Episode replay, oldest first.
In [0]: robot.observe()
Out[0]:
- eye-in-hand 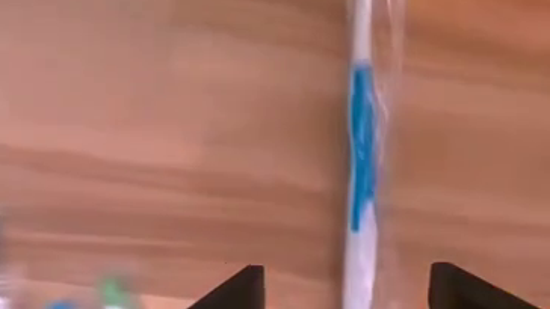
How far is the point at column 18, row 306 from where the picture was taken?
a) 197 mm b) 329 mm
a) 197 mm
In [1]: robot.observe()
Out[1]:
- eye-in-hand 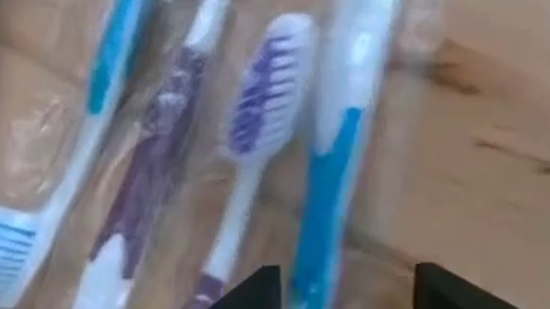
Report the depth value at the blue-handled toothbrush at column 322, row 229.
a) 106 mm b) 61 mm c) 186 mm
a) 106 mm
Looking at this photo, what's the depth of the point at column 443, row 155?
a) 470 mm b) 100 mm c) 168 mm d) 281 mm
b) 100 mm
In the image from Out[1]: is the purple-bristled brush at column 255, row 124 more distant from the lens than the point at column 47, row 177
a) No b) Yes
a) No
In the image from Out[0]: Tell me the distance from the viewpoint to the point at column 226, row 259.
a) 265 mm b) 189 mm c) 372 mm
b) 189 mm
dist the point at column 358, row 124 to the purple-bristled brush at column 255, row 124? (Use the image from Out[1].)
21 mm
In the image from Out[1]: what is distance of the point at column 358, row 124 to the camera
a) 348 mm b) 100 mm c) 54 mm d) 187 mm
b) 100 mm
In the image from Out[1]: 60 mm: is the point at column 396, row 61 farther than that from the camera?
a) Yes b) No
a) Yes
